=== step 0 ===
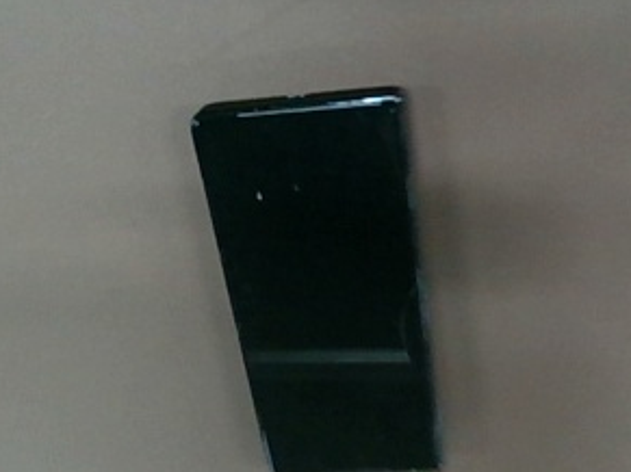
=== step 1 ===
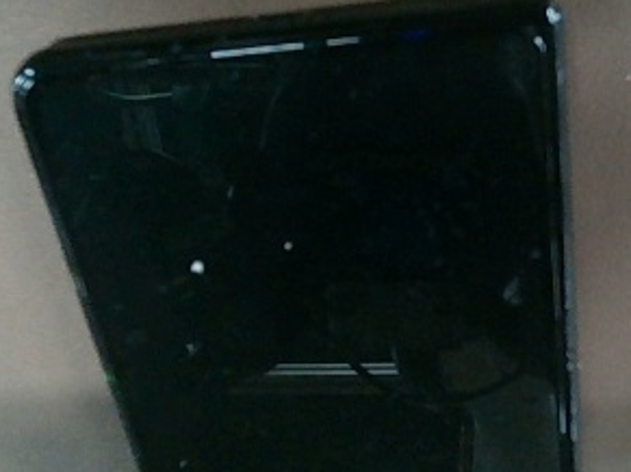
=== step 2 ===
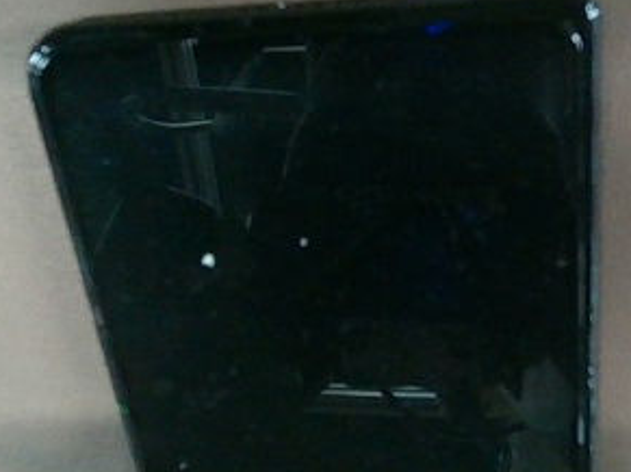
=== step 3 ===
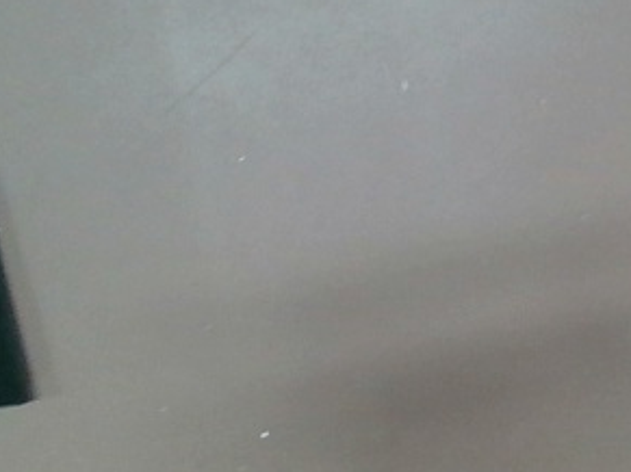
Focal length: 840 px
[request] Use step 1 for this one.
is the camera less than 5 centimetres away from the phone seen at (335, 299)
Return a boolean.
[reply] False
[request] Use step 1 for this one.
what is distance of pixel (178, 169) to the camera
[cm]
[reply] Around 12 centimetres
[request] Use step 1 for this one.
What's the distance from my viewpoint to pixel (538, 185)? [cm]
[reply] Around 11 centimetres
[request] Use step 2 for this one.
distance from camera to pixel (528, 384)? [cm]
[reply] Around 12 centimetres
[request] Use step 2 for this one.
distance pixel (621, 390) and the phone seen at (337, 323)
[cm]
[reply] Around 5 centimetres
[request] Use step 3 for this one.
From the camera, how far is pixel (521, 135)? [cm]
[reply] Around 53 centimetres
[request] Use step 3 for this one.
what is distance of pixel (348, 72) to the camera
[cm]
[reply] Around 54 centimetres
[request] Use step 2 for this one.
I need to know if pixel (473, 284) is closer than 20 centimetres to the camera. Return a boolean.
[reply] True
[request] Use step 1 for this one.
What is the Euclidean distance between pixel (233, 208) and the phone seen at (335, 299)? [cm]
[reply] Around 2 centimetres
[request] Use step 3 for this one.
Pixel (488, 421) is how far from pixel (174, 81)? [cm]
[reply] Around 30 centimetres
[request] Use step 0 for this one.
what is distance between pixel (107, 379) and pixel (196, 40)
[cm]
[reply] Around 15 centimetres
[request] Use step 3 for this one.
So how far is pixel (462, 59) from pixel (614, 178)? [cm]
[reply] Around 13 centimetres
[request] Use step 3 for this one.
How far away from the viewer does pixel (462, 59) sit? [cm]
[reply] Around 53 centimetres
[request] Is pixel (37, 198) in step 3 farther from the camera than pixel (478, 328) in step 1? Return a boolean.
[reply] True
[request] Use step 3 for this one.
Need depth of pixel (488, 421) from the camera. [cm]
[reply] Around 56 centimetres
